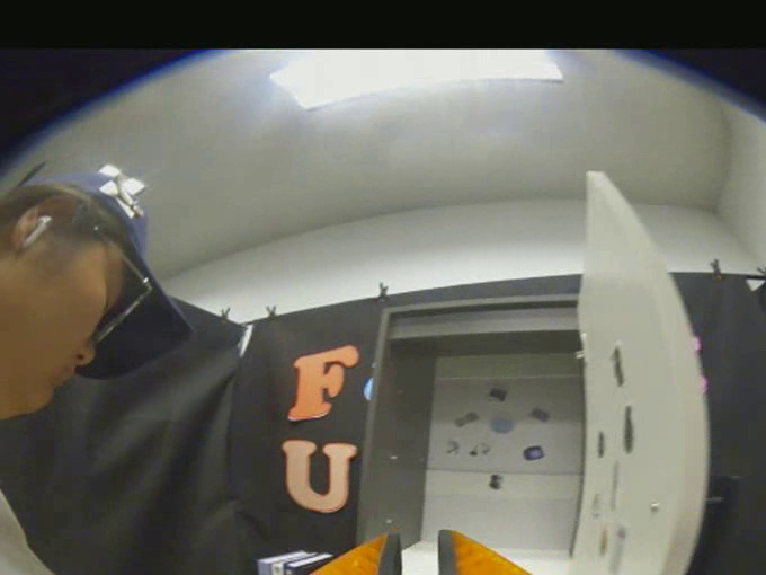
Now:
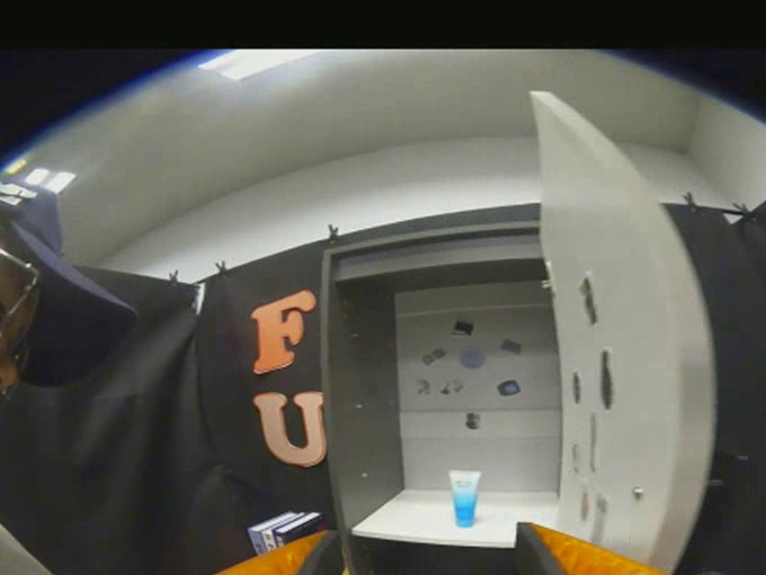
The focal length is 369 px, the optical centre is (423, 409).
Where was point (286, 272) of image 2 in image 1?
[335, 324]
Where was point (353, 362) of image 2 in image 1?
[393, 416]
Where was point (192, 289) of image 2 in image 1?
[239, 329]
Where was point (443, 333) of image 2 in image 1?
[477, 398]
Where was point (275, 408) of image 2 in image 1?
[302, 455]
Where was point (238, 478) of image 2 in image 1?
[250, 515]
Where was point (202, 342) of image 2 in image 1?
[240, 382]
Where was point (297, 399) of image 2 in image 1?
[327, 449]
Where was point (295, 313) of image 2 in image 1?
[337, 367]
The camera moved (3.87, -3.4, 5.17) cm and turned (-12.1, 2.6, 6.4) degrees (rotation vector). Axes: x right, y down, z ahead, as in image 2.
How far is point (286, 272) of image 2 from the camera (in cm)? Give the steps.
Same point in image 1: (335, 324)
Lens distortion: too large to triangulate
Depth ≈ 126.2 cm
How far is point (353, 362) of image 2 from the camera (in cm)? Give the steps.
Same point in image 1: (393, 416)
Lens distortion: too large to triangulate
Depth ≈ 77.6 cm
